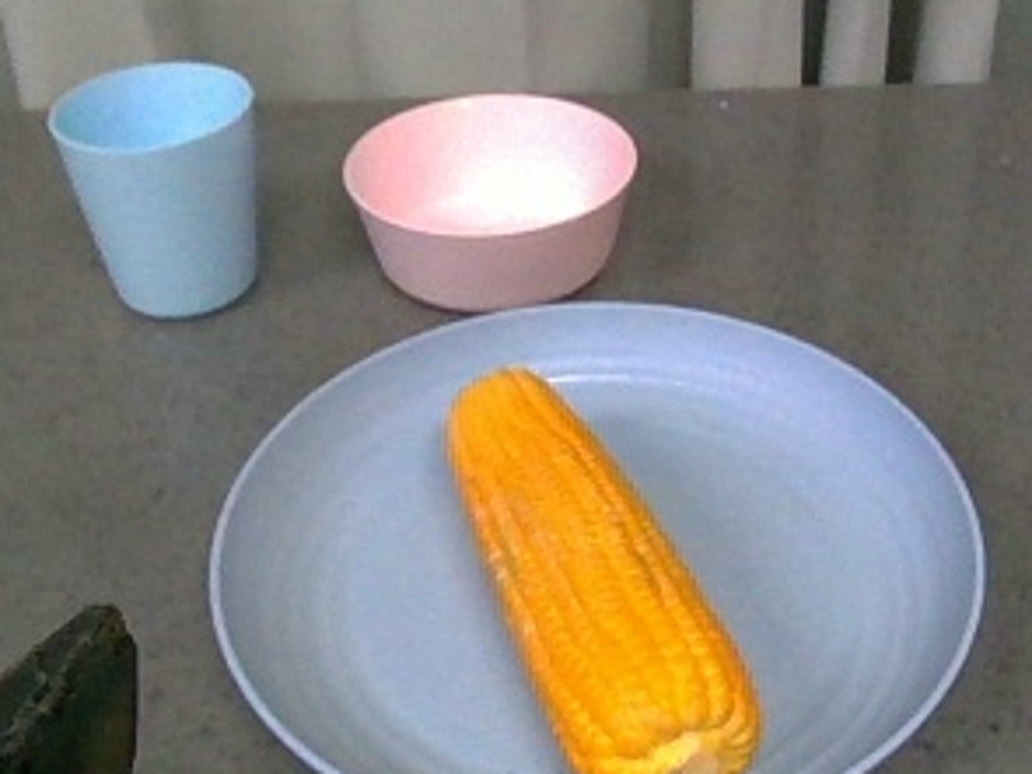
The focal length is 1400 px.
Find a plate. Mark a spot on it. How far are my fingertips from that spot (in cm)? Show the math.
Where the fingertips would meet: pixel (701, 637), depth: about 10.0 cm
Plate: pixel (820, 516), depth: about 44.4 cm
Forward = object depth - fingertip depth = 44.4 - 10.0 = 34.4 cm
Right of the fingertips: about 6.5 cm
Down from the fingertips: about 3.9 cm
Total distance = sqrt(forward^2 + right^2 + down^2) = sqrt(34.4^2 + 6.5^2 + 3.9^2) = 35.2 cm
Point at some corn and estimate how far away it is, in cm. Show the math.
Position in the image: (634, 667)
Edge pixels: (511, 631), (673, 549)
Size in the image = sqrt((673 - 511)^2 + (631 - 549)^2) = 182 px
Real size: about 4.9 cm
Depth = focal length * real size / size in the image = 1400 * 4.9 / 182 = 37.7 cm
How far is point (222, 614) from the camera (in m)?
0.386
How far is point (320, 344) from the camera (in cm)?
54.4
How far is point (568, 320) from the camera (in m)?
0.504
